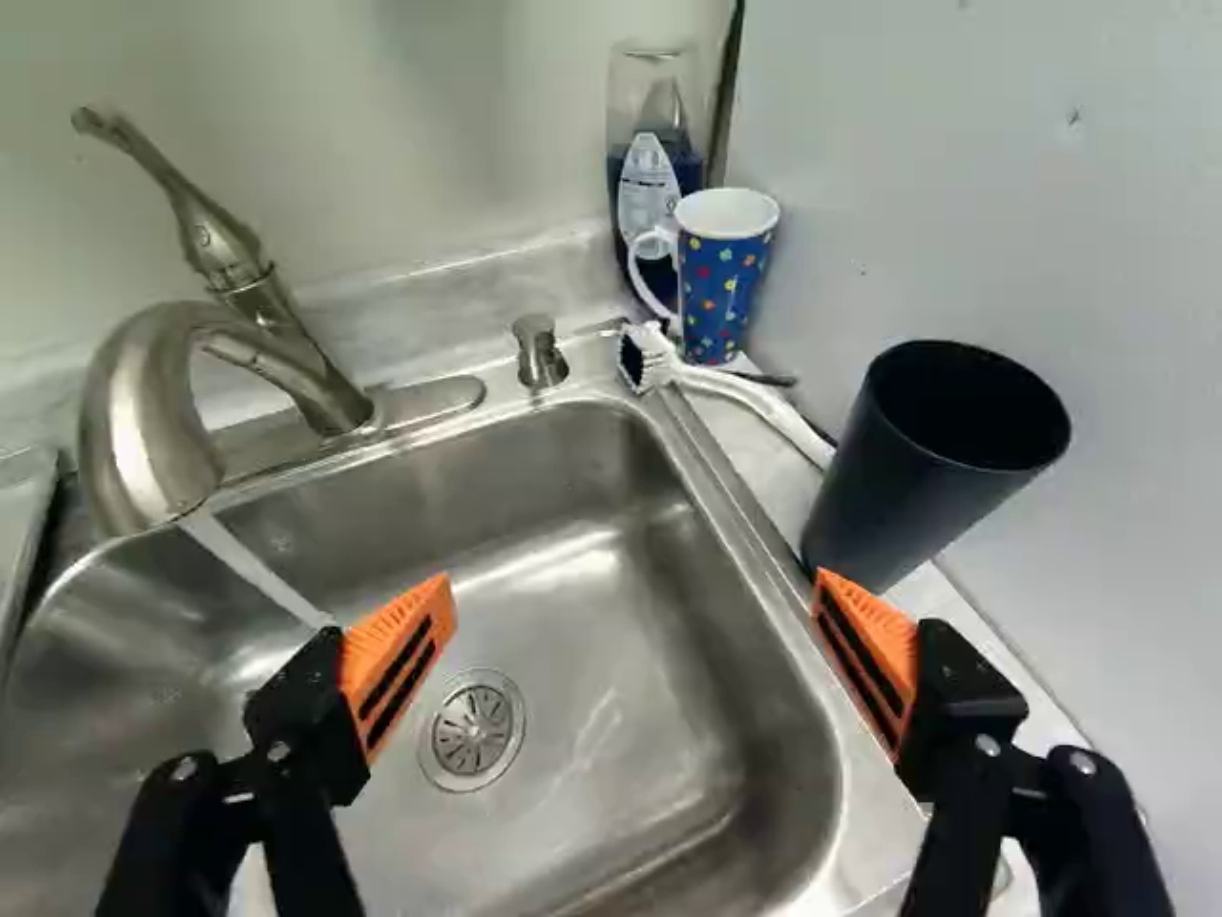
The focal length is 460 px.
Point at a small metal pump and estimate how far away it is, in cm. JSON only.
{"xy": [539, 354], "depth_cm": 45.4}
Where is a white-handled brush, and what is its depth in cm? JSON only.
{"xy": [724, 384], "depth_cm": 43.4}
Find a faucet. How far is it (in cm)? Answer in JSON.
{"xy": [144, 430], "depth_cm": 19.0}
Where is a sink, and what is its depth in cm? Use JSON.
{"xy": [632, 660], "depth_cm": 50.9}
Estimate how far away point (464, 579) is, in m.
0.549
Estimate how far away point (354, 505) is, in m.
0.447
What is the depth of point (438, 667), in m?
0.516
